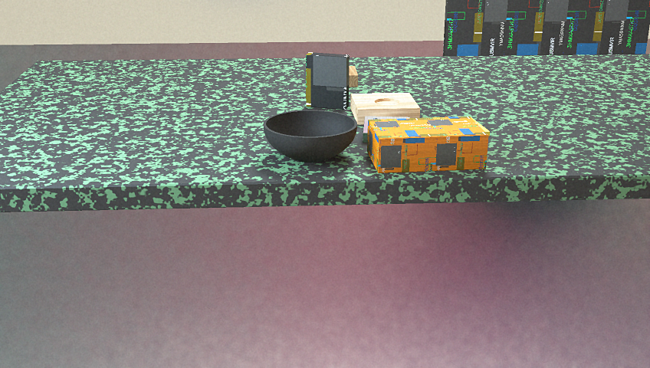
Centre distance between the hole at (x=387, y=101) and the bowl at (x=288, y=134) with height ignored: 20 centimetres
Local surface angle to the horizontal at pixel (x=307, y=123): 66°
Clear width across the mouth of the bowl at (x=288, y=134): 10 centimetres
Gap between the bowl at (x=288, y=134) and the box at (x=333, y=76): 15 centimetres
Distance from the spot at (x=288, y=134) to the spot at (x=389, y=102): 20 centimetres
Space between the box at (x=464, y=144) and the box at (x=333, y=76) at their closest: 19 centimetres
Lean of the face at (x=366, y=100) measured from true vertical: 90°
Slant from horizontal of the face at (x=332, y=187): 90°
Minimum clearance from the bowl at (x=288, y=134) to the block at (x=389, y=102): 9 centimetres
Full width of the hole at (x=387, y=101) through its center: 4 centimetres
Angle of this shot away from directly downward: 69°
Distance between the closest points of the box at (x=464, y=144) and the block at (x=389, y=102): 11 centimetres
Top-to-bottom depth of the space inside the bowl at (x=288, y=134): 4 centimetres
